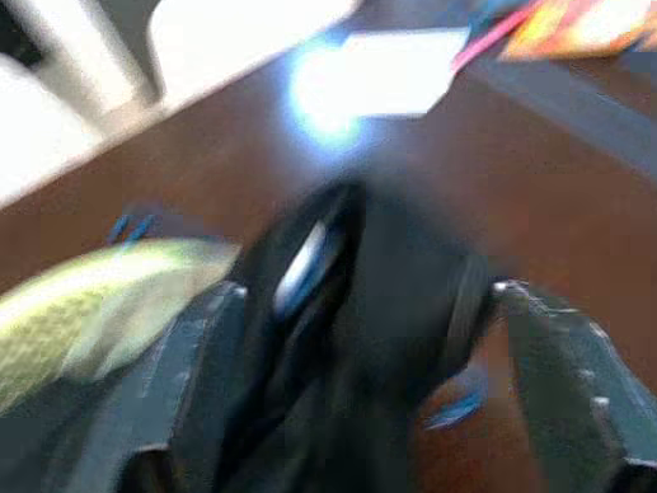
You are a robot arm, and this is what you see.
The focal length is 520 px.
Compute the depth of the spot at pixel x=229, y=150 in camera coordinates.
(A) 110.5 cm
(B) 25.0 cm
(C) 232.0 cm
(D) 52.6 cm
(D) 52.6 cm
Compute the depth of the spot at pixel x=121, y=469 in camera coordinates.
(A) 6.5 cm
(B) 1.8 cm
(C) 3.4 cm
(A) 6.5 cm
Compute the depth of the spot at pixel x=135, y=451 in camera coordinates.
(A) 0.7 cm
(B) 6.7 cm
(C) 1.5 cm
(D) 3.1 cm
(B) 6.7 cm
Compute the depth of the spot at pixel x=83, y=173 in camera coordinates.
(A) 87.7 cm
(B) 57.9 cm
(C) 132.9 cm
(B) 57.9 cm
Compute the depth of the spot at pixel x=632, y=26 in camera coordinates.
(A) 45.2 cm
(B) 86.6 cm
(A) 45.2 cm
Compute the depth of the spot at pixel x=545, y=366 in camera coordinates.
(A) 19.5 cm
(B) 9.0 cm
(B) 9.0 cm
